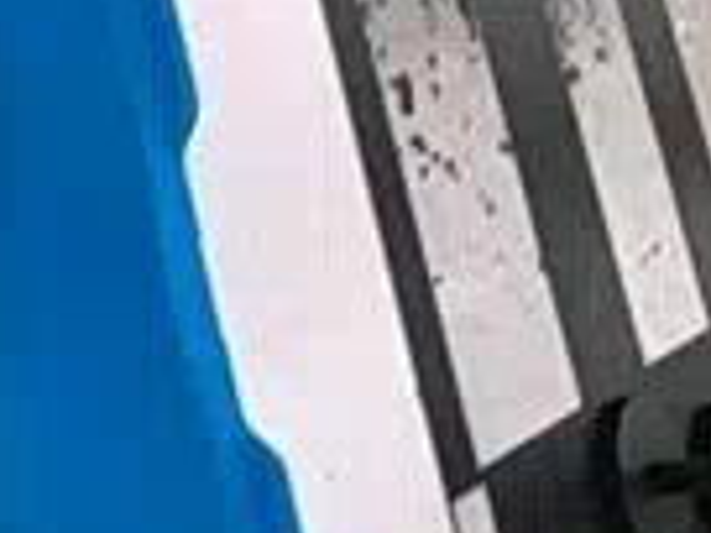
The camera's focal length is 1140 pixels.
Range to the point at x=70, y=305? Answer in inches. I'd estimate 11 in.
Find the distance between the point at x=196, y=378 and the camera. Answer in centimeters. I'd say 28 cm.
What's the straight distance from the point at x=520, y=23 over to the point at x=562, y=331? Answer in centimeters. I get 64 cm.
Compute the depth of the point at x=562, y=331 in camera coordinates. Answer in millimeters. Estimated at 2278 mm.
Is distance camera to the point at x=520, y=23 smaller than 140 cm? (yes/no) No
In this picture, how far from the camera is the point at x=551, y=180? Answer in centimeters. Depth: 236 cm.
